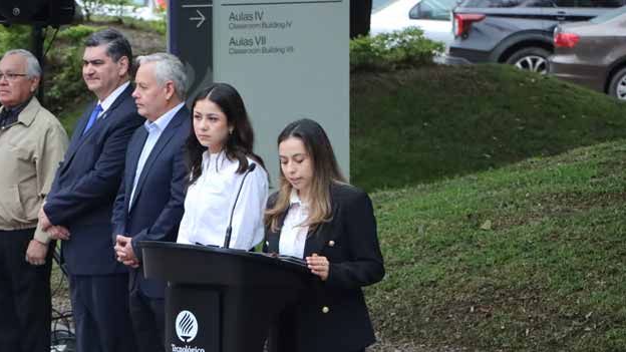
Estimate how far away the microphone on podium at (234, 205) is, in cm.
1316.6
